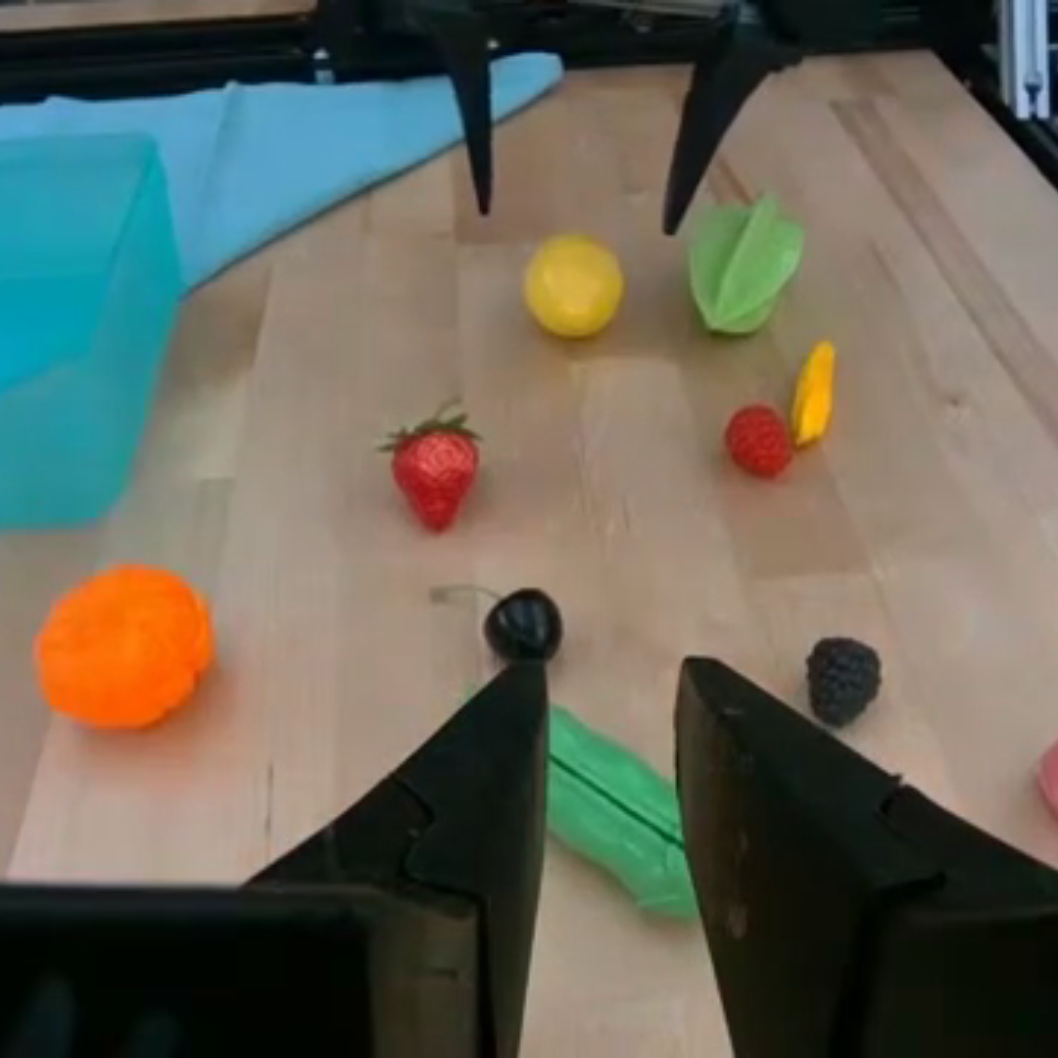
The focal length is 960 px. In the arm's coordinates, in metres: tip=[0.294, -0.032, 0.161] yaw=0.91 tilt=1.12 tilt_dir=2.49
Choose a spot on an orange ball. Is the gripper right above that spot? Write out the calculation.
Orange ball: at (124, 642)
Where the gripper would land: below the image
Error right in the image ≈ -0.132 m
Error up in the image ≈ 0.109 m
Image right, in the arm's axes = (cos(yaw), sin(yaw)) = (cos(0.91), sin(0.91)) = (0.614, 0.790)
Image up, in the arm's axes = (-sin(yaw), cos(yaw)) = (-0.790, 0.614)
Move = error right · image right + error up · image up = -0.132 · (0.614, 0.790) + 0.109 · (-0.790, 0.614) = (-0.167, -0.037) m
New position = tip + move = (0.294, -0.032) + (-0.167, -0.037) = (0.127, -0.069) m
Distance to move = √((-0.167)² + (-0.037)²) = 0.171 m
Lined up (within 0.02 m)? 0.171 ≥ 0.02, so no
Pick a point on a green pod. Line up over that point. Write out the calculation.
Green pod: at (615, 821)
Where the gripper would land: below the image
Error right in the image ≈ 0.009 m
Error up in the image ≈ 0.058 m
Image right, in the arm's axes = (cos(yaw), sin(yaw)) = (cos(0.91), sin(0.91)) = (0.614, 0.790)
Image up, in the arm's axes = (-sin(yaw), cos(yaw)) = (-0.790, 0.614)
Move = error right · image right + error up · image up = 0.009 · (0.614, 0.790) + 0.058 · (-0.790, 0.614) = (-0.040, 0.043) m
New position = tip + move = (0.294, -0.032) + (-0.040, 0.043) = (0.254, 0.011) m
Distance to move = √((-0.040)² + 0.043²) = 0.059 m
Lined up to begin with (within 0.02 m)? 0.059 ≥ 0.02, so no
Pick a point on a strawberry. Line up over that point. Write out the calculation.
Strawberry: at (433, 451)
Where the gripper would land: below the image
Error right in the image ≈ -0.048 m
Error up in the image ≈ 0.198 m
Image right, in the arm's axes = (cos(yaw), sin(yaw)) = (cos(0.91), sin(0.91)) = (0.614, 0.790)
Image up, in the arm's axes = (-sin(yaw), cos(yaw)) = (-0.790, 0.614)
Move = error right · image right + error up · image up = -0.048 · (0.614, 0.790) + 0.198 · (-0.790, 0.614) = (-0.186, 0.084) m
New position = tip + move = (0.294, -0.032) + (-0.186, 0.084) = (0.108, 0.052) m
Distance to move = √((-0.186)² + 0.084²) = 0.204 m
Lined up to begin with (within 0.02 m)? 0.204 ≥ 0.02, so no
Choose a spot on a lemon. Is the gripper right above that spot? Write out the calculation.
Lemon: at (574, 280)
Where the gripper would land: below the image
Error right in the image ≈ 0.006 m
Error up in the image ≈ 0.296 m
Image right, in the arm's axes = (cos(yaw), sin(yaw)) = (cos(0.91), sin(0.91)) = (0.614, 0.790)
Image up, in the arm's axes = (-sin(yaw), cos(yaw)) = (-0.790, 0.614)
Move = error right · image right + error up · image up = 0.006 · (0.614, 0.790) + 0.296 · (-0.790, 0.614) = (-0.230, 0.186) m
New position = tip + move = (0.294, -0.032) + (-0.230, 0.186) = (0.064, 0.154) m
Distance to move = √((-0.230)² + 0.186²) = 0.296 m
Lined up (within 0.02 m)? 0.296 ≥ 0.02, so no
